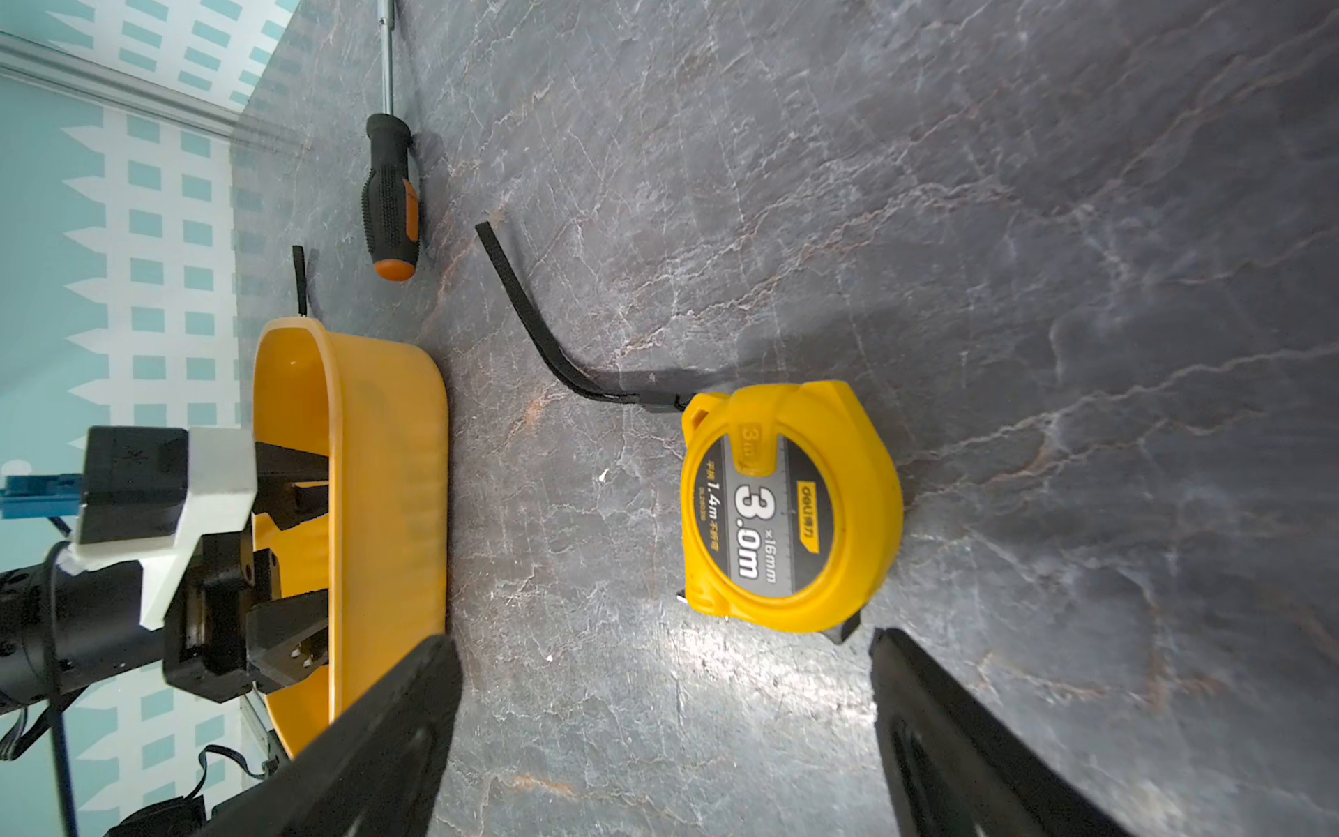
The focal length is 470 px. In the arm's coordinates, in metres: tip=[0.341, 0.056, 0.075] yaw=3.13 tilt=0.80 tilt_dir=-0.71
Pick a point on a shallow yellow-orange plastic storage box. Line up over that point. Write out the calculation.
Shallow yellow-orange plastic storage box: at (390, 471)
Going straight down, the gripper lands at: (749, 612)
Gap right in the picture ≈ -0.205 m
Gap up in the picture ≈ 0.019 m
Picture right, in the arm's axes = (cos(yaw), sin(yaw)) = (cos(3.13), sin(3.13)) = (-1.000, 0.012)
Picture up, in the arm's axes = (-sin(yaw), cos(yaw)) = (-0.012, -1.000)
Move = gap right · picture right + gap up · picture up = -0.205 · (-1.000, 0.012) + 0.019 · (-0.012, -1.000) = (0.205, -0.021) m
Target = tip + move = (0.341, 0.056) + (0.205, -0.021) = (0.546, 0.035) m
Length of the move = √(0.205² + (-0.021)²) = 0.206 m
Lined up before moving (within 0.02 m)? 0.206 ≥ 0.02, so no
